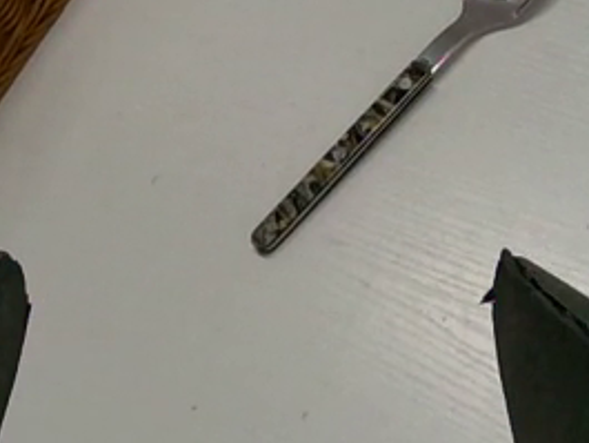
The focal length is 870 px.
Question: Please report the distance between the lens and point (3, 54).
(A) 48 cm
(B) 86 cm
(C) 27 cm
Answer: A

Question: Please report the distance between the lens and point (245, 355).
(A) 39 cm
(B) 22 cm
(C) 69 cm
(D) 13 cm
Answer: A

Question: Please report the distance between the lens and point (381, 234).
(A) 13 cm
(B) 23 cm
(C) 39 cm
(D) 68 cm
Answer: C

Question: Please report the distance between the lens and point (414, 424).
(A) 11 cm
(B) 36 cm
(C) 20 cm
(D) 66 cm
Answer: B

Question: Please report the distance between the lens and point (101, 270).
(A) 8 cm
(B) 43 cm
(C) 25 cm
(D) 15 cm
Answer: B

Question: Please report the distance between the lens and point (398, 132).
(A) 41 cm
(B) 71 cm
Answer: A

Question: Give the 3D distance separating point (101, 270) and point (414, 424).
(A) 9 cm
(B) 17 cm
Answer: B

